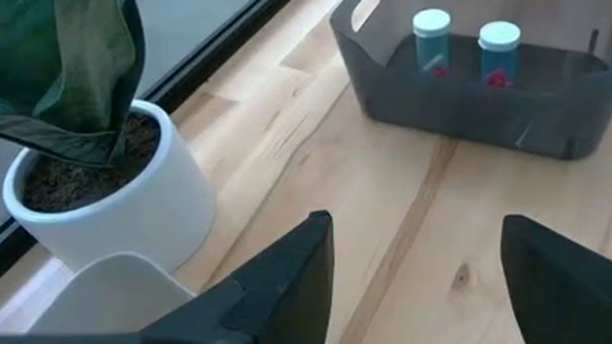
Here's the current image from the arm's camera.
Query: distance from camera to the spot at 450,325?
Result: The spot at 450,325 sits about 26.0 cm away.
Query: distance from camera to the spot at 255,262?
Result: The spot at 255,262 sits about 8.2 cm away.
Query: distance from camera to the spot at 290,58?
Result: The spot at 290,58 sits about 45.3 cm away.
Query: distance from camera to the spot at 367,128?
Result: The spot at 367,128 sits about 37.1 cm away.
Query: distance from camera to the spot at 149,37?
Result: The spot at 149,37 sits about 220.3 cm away.
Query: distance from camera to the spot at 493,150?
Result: The spot at 493,150 sits about 32.8 cm away.
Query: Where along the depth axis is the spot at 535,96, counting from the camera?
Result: Around 27.6 cm.
